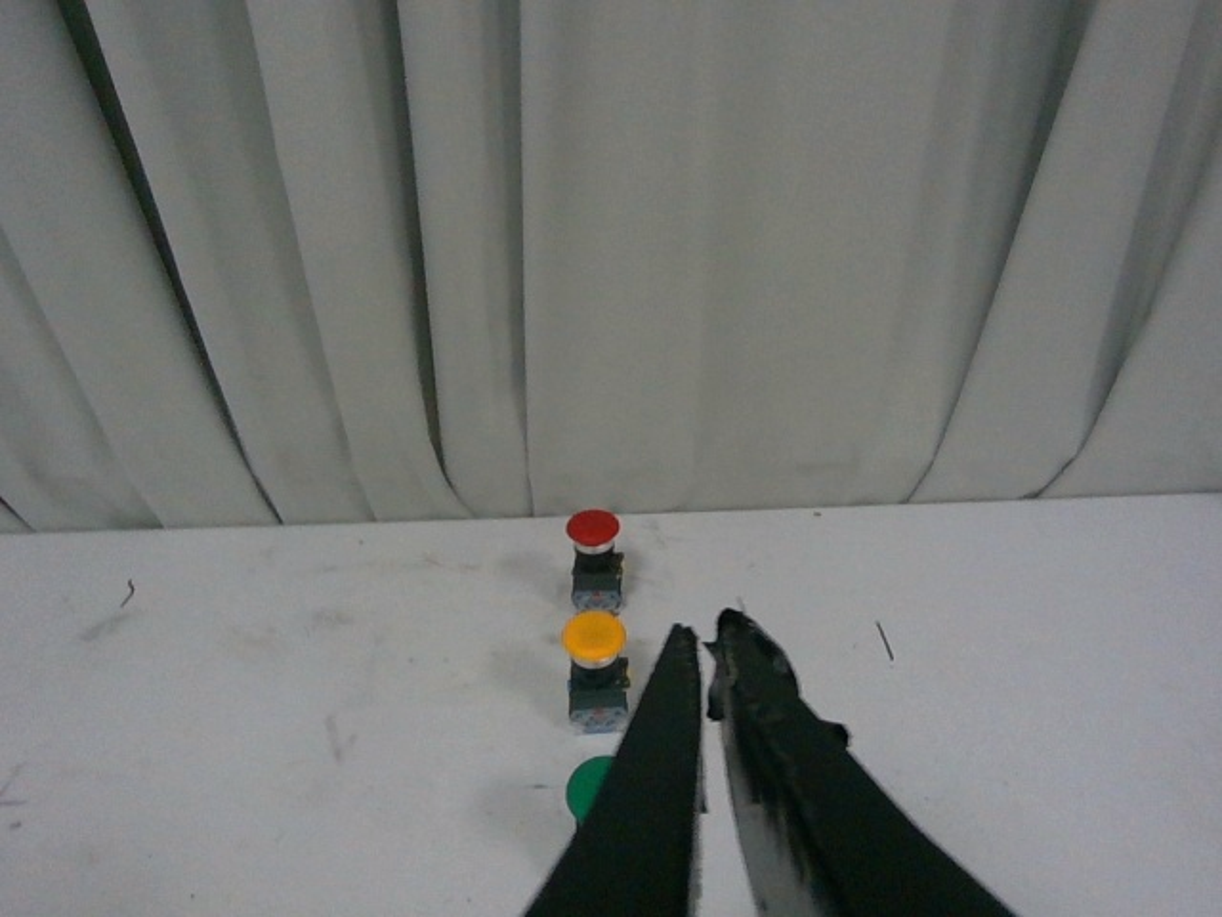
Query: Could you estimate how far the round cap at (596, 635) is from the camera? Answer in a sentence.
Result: The distance from the camera to the round cap at (596, 635) is 0.448 meters.
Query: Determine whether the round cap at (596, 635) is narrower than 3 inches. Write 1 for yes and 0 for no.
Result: 1
